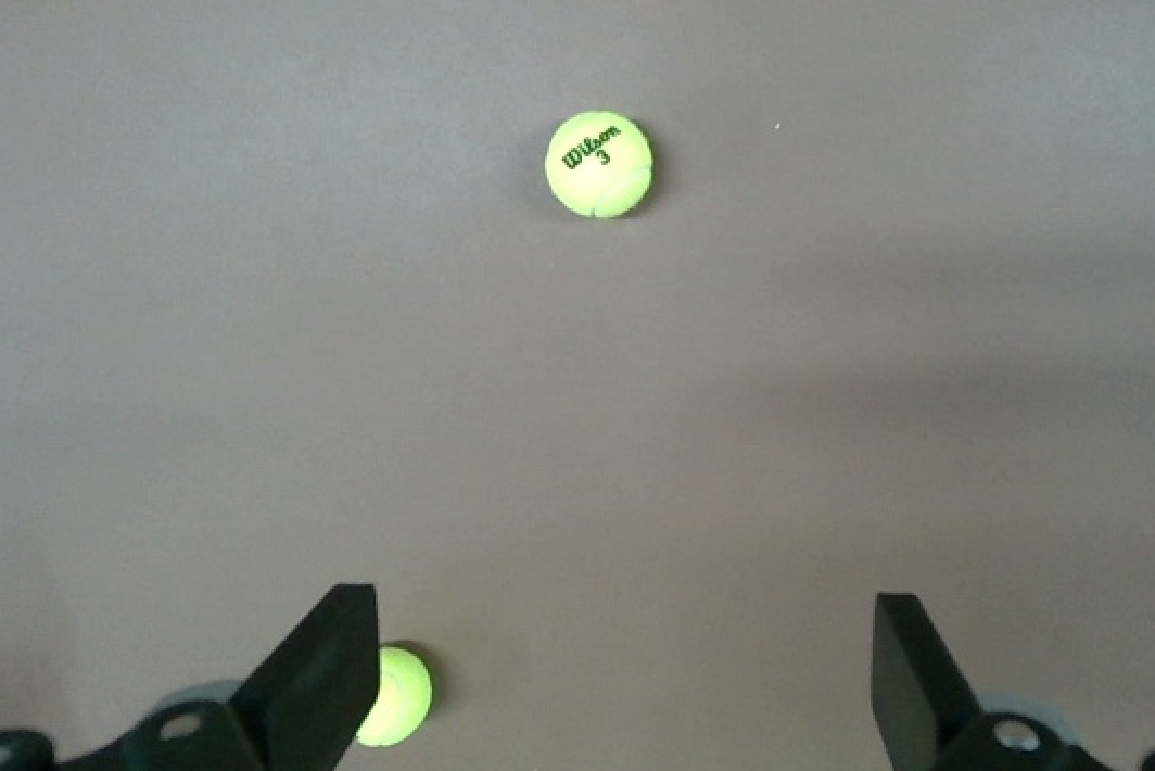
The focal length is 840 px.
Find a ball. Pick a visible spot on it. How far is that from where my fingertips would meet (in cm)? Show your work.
Where the fingertips would meet: at (626, 640), depth ≈ 16.4 cm
Ball: at (598, 166), depth ≈ 52.3 cm
Forward = object depth - fingertip depth = 52.3 - 16.4 = 35.9 cm
Right of the fingertips ≈ -4.0 cm
Down from the fingertips ≈ -15.9 cm
Total distance = sqrt(forward^2 + right^2 + down^2) = sqrt(35.9^2 + (-4.0)^2 + (-15.9)^2) = 39.5 cm
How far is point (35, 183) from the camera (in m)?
0.59
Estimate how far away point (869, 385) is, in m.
0.61
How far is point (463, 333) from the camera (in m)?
0.61
